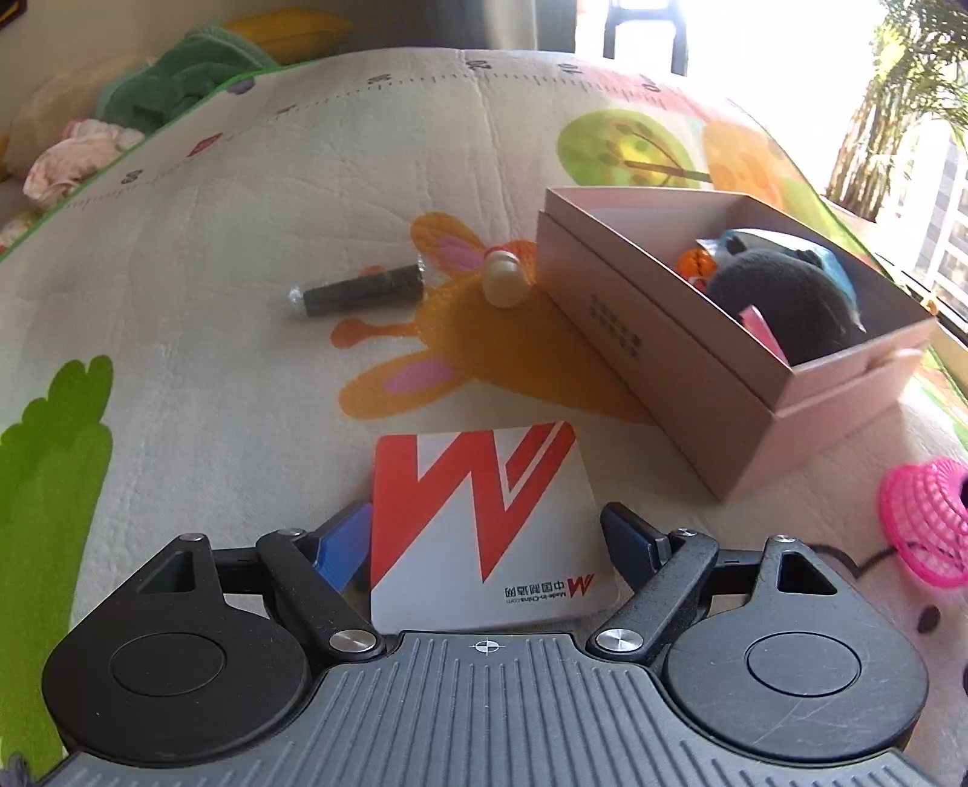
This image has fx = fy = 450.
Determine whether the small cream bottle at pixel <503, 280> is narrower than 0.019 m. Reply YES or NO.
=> NO
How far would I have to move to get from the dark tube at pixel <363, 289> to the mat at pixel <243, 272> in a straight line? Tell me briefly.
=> Around 0.093 m.
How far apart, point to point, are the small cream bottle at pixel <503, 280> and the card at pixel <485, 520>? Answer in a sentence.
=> The distance is about 0.172 m.
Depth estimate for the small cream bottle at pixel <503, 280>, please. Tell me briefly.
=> About 0.268 m from the camera.
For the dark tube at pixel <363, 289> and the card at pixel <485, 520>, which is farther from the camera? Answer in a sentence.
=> The more distant is the dark tube.
